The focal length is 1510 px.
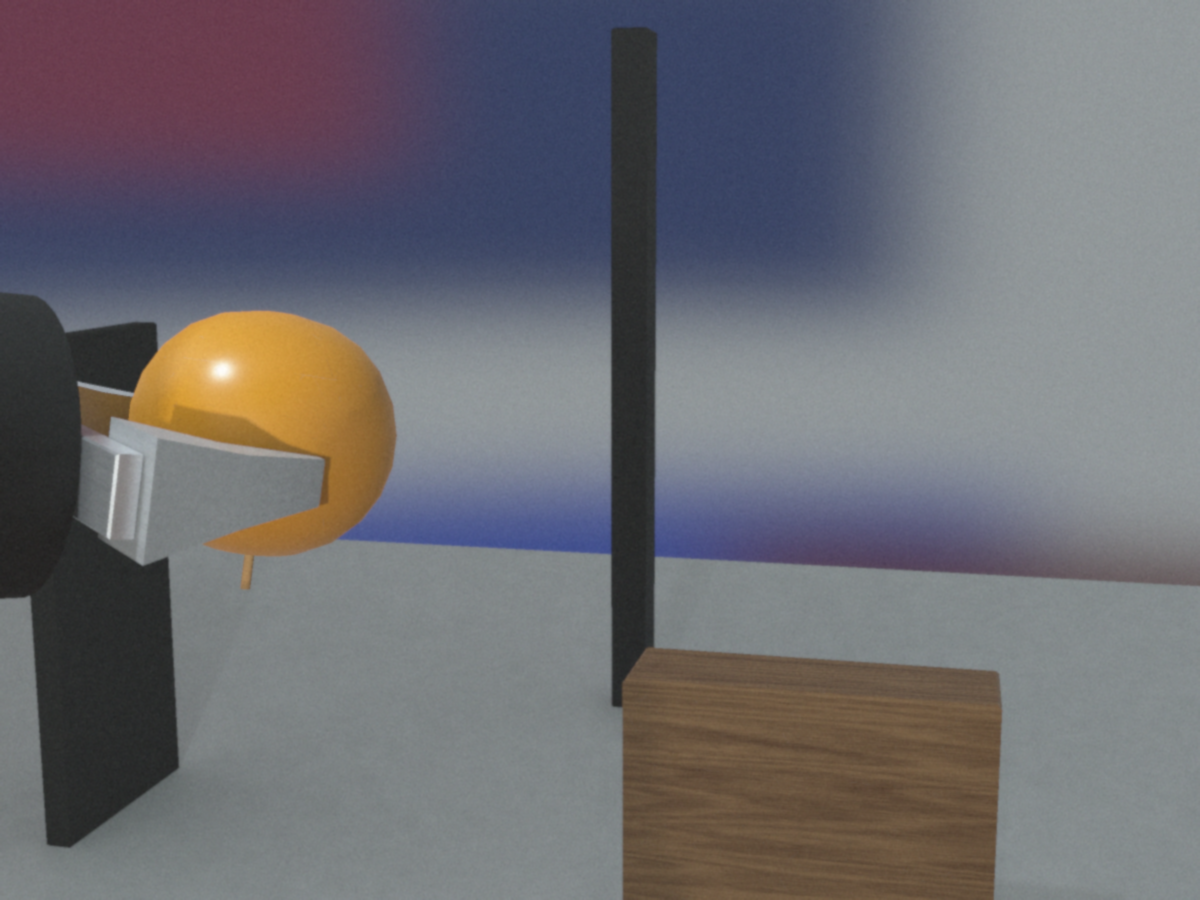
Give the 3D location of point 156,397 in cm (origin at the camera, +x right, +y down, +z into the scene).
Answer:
(-10.4, -1.2, 35.4)

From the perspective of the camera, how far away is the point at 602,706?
3238 mm

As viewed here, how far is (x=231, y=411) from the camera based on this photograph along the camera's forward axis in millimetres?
347

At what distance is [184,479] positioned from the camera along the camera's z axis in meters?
0.310

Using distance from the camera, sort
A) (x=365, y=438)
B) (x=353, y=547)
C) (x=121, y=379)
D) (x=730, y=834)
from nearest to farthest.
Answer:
1. (x=365, y=438)
2. (x=730, y=834)
3. (x=121, y=379)
4. (x=353, y=547)

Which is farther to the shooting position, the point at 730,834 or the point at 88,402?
the point at 730,834

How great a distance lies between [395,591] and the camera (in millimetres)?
4182

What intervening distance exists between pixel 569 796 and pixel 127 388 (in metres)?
1.079

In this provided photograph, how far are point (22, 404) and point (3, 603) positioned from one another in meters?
4.066

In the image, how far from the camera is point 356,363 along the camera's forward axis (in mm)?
367

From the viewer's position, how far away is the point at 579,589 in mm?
4200

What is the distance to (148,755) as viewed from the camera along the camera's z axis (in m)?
2.771

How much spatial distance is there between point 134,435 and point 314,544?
71 mm

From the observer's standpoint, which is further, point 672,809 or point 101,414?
point 672,809

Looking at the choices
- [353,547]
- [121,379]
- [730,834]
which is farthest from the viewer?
[353,547]

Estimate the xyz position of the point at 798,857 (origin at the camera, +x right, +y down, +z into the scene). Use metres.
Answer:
(0.210, 0.431, 1.591)

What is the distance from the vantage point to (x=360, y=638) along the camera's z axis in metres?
3.738

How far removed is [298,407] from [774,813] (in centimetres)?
132.5

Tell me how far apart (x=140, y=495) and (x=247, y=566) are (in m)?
0.079

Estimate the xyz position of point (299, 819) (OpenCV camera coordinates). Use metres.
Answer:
(-0.530, 0.651, 2.653)

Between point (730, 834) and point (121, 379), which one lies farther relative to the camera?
point (121, 379)

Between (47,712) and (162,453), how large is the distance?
7.839 feet

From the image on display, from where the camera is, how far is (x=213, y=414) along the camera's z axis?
34.7cm
